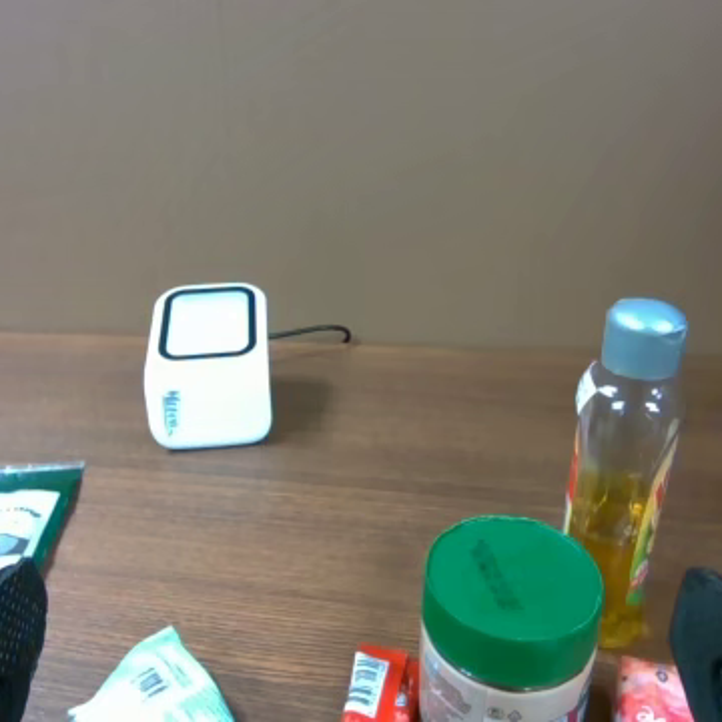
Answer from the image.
- Does the white cube barcode scanner at <207, 374> appear on the right-hand side relative to the gripper? (yes/no)
- No
- Check whether the bottle at <626, 400> lies right of the TCP. (yes/no)
- Yes
- Going 8 cm along the direction the fingers point: short of the bottle at <626, 400> still? (yes/no)
- Yes
